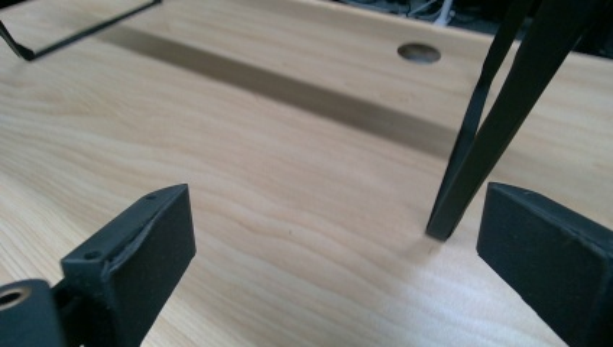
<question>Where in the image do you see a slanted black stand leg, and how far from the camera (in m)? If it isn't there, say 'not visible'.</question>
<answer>(490, 123), 0.135 meters</answer>
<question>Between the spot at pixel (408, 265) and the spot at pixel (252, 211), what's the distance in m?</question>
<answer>0.103</answer>
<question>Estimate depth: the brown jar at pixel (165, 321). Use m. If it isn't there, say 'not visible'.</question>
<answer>not visible</answer>
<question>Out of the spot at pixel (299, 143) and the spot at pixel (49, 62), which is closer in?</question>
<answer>spot at pixel (299, 143)</answer>
